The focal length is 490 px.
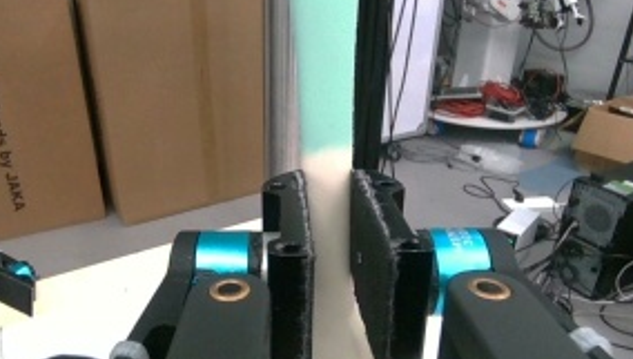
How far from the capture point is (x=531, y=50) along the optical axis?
3322 millimetres

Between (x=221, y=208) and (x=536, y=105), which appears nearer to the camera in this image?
(x=221, y=208)

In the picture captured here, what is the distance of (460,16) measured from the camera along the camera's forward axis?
2882 mm

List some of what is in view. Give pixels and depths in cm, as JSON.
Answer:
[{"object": "spatula", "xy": [322, 63], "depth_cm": 9.5}]

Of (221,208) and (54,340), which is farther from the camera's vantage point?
(221,208)

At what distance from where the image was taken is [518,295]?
6.5 cm

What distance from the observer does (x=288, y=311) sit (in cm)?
7.5

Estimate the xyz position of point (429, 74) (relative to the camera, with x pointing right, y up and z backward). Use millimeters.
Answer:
(594, 557, -2661)

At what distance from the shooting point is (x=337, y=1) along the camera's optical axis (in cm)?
9.3

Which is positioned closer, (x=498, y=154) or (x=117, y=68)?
(x=117, y=68)

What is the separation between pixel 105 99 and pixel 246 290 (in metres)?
1.802

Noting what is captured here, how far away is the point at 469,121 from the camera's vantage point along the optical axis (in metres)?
2.797

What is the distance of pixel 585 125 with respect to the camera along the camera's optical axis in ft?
8.158

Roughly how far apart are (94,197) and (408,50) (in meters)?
1.593

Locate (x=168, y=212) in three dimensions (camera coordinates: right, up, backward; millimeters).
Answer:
(-622, -141, -1987)

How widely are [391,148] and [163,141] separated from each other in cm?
126.2

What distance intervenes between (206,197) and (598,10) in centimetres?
254.3

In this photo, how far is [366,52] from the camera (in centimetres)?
136.7
